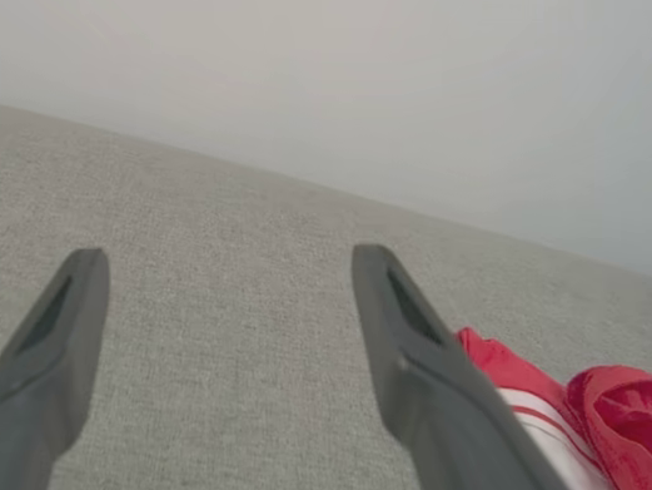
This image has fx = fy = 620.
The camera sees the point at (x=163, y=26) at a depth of 0.577 metres.
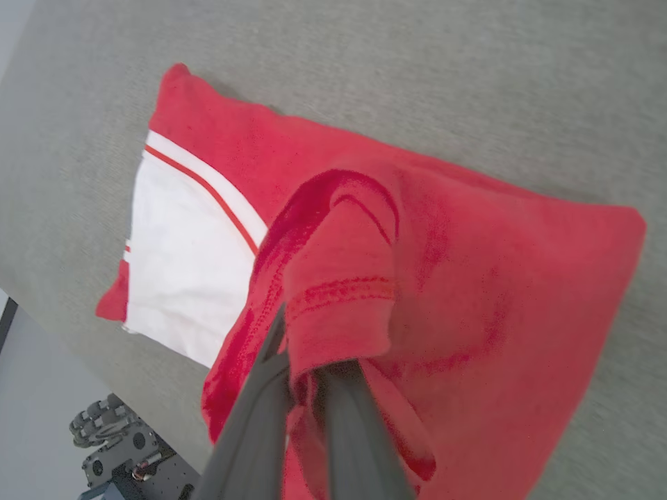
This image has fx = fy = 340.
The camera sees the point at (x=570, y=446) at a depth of 0.153 metres.
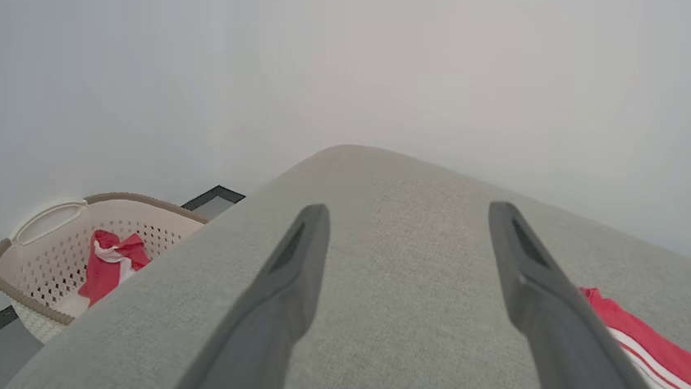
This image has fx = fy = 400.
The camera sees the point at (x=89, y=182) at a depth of 0.734 metres.
